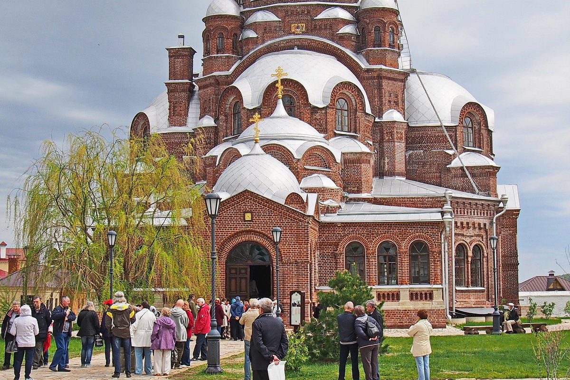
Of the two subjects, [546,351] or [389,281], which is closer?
[546,351]

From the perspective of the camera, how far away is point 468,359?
17797 mm

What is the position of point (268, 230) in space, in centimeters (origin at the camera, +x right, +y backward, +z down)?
(-58, -2900, 142)

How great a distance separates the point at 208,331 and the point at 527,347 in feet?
26.0

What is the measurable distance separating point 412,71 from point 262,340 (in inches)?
1276

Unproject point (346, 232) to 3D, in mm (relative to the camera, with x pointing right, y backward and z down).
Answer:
(2375, -31656, 1641)

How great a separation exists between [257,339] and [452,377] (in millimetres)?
5295

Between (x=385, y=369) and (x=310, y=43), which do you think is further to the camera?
(x=310, y=43)

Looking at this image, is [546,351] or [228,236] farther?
[228,236]

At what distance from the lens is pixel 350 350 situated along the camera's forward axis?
14414 millimetres

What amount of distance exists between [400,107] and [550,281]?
1914 centimetres

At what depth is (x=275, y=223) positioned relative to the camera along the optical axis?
29000mm

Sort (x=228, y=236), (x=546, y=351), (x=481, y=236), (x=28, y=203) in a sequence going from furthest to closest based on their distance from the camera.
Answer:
(x=481, y=236) > (x=228, y=236) > (x=28, y=203) > (x=546, y=351)

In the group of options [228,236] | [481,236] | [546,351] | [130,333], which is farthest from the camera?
[481,236]

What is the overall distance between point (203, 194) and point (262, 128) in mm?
5443

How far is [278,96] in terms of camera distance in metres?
35.4

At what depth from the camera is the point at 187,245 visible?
26719 mm

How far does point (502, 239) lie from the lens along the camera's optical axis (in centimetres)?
3866

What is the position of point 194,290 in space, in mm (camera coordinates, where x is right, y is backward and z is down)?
(-2925, -26641, 3264)

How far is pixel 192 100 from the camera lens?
41969 millimetres

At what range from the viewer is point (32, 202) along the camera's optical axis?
24547 millimetres

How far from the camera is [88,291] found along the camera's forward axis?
24297 mm

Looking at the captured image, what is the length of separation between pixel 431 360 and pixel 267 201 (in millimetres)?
12262
